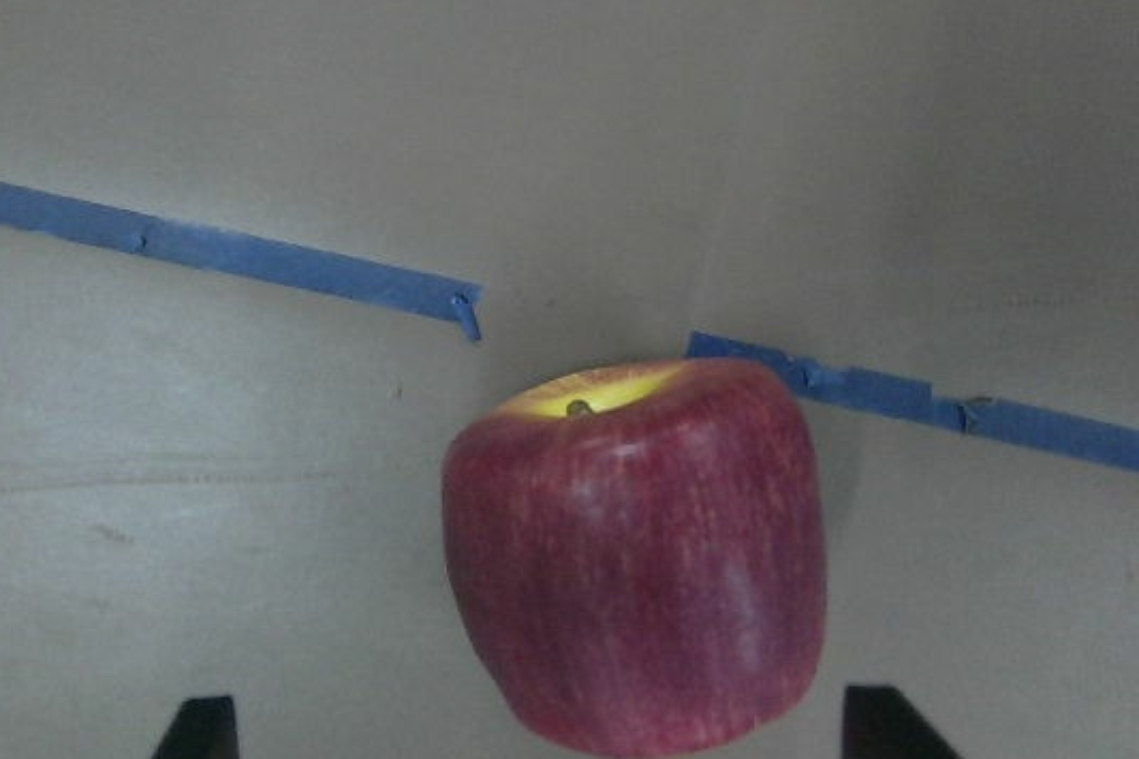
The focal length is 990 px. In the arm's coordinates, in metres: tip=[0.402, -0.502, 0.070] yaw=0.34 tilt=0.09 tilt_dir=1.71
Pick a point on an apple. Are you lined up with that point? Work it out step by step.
Apple: pixel (633, 505)
Where the gripper would land: (523, 672)
Error right in the image ≈ 0.018 m
Error up in the image ≈ 0.032 m
Image right, in the arm's axes = (cos(yaw), sin(yaw)) = (cos(0.34), sin(0.34)) = (0.943, 0.333)
Image up, in the arm's axes = (-sin(yaw), cos(yaw)) = (-0.333, 0.943)
Move = error right × image right + error up × image up = 0.018 × (0.943, 0.333) + 0.032 × (-0.333, 0.943) = (0.006, 0.036) m
Target = tip + move = (0.402, -0.502) + (0.006, 0.036) = (0.408, -0.466) m
Length of the move = √(0.006² + 0.036²) = 0.036 m
Lined up (within 0.02 m)? 0.036 ≥ 0.02, so no
